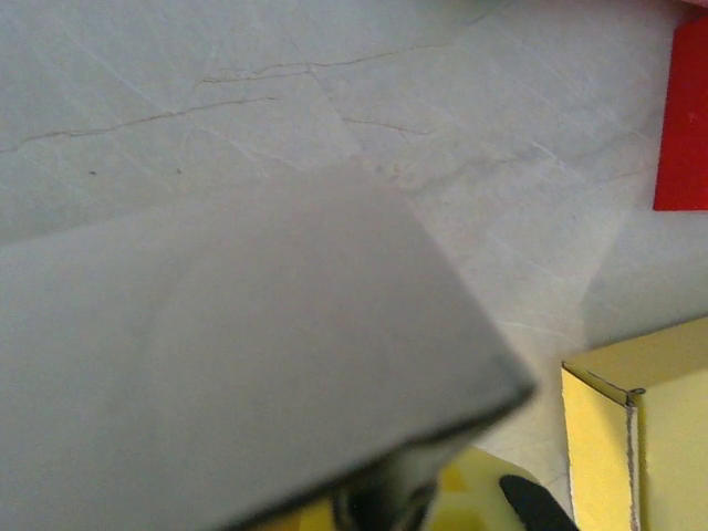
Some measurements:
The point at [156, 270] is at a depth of 107mm.
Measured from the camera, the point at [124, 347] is 101mm away.
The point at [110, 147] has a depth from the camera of 112mm.
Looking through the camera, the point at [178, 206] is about 118mm away.
